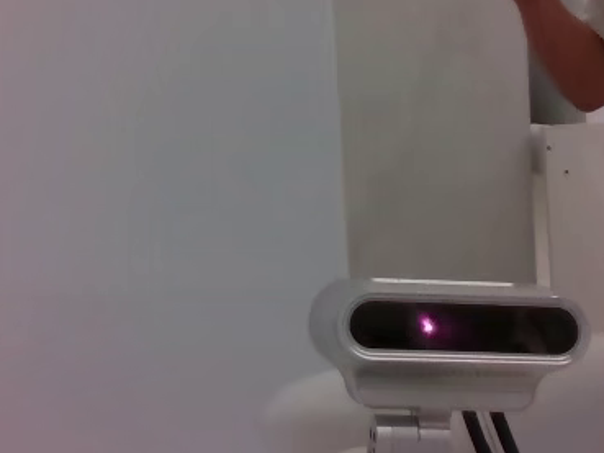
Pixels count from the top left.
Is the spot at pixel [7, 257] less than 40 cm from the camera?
no
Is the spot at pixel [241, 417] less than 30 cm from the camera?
no
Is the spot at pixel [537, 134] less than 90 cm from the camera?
no
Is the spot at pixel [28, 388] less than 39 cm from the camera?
no
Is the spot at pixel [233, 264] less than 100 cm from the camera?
yes
